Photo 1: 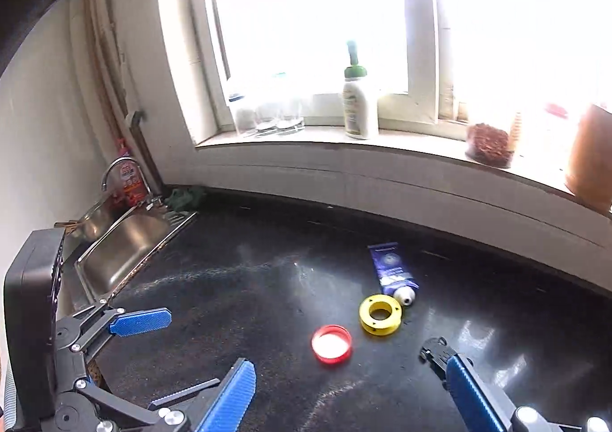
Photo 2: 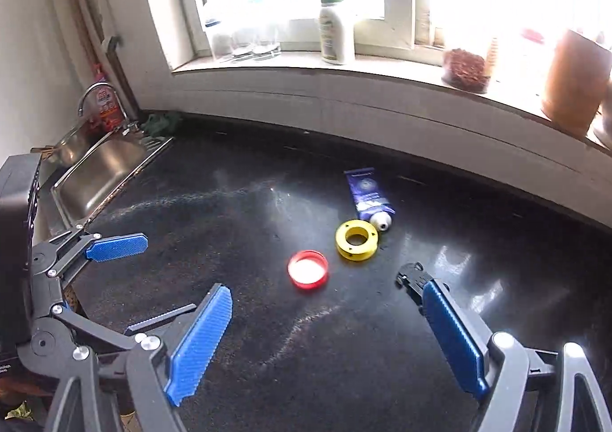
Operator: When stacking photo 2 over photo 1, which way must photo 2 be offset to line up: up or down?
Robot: down
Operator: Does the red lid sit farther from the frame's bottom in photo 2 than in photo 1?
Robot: yes
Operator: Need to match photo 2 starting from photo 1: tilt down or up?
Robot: down
